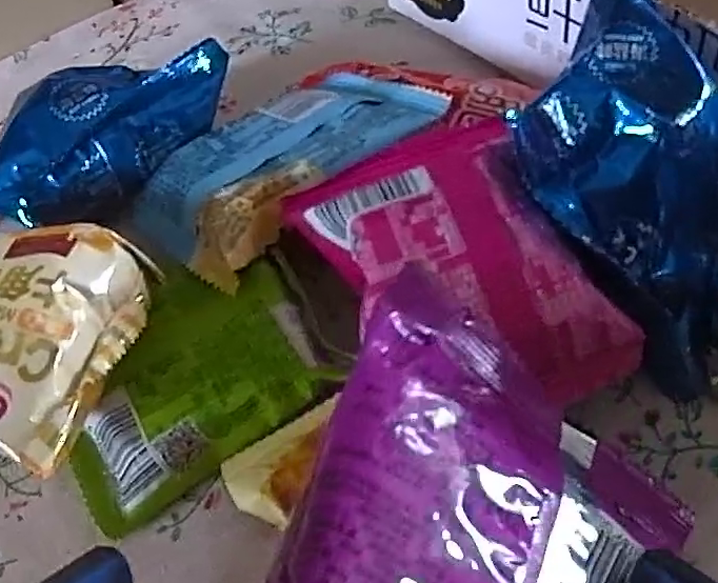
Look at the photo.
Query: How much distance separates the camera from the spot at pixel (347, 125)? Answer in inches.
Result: Approximately 8.8 in
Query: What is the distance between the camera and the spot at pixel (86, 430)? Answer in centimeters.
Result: Approximately 19.7 cm
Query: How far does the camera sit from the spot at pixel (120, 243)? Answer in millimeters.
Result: Approximately 196 mm
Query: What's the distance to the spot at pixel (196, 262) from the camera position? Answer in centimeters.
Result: Approximately 21.5 cm
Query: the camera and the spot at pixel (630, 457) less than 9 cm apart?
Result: Nope
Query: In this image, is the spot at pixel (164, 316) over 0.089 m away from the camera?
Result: Yep
